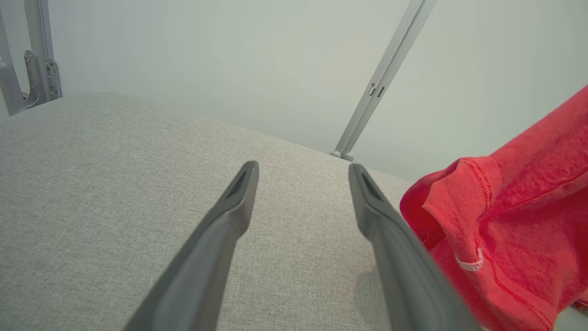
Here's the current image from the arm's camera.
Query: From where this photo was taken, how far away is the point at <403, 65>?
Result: Roughly 65.8 centimetres from the viewpoint.
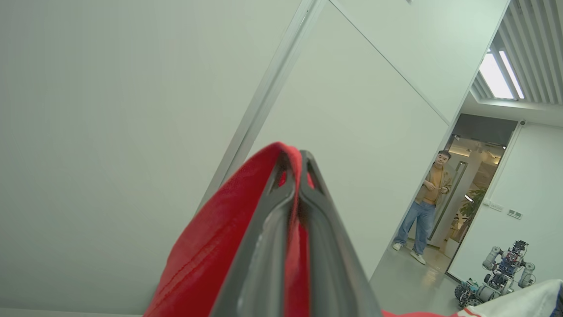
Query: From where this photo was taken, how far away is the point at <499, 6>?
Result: Roughly 101.6 centimetres from the viewpoint.
